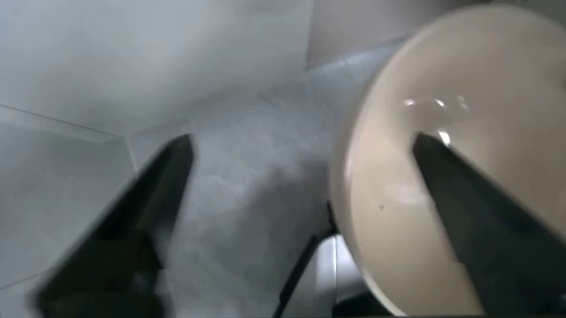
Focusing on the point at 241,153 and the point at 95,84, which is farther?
the point at 241,153

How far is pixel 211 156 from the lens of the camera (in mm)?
734

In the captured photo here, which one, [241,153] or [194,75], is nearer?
[194,75]

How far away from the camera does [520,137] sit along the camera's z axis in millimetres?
163

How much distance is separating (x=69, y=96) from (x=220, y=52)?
199 mm

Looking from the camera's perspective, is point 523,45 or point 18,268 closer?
point 523,45

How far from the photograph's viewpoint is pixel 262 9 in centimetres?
34.5

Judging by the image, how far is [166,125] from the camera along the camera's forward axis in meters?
0.737

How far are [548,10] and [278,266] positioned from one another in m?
0.686

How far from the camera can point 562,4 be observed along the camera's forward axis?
465 mm

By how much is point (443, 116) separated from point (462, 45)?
0.145ft

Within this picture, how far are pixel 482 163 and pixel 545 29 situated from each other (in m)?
0.075

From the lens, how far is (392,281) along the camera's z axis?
16.0 cm

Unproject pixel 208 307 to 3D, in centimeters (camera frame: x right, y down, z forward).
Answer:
(-17.3, 34.2, 71.5)

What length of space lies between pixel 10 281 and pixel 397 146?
0.448 meters

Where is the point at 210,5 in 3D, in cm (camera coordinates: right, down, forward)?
(-7.2, -15.1, 30.4)

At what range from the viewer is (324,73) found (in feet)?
2.444

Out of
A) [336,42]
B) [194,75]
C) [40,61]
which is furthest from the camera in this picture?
[336,42]

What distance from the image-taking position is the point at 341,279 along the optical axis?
48.5 cm

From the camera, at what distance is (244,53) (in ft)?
1.458

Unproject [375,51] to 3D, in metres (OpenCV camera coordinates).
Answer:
(0.221, -0.258, 0.742)

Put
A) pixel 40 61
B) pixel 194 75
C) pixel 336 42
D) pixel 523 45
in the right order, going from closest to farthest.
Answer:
1. pixel 523 45
2. pixel 40 61
3. pixel 194 75
4. pixel 336 42

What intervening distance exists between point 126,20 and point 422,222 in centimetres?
29.8
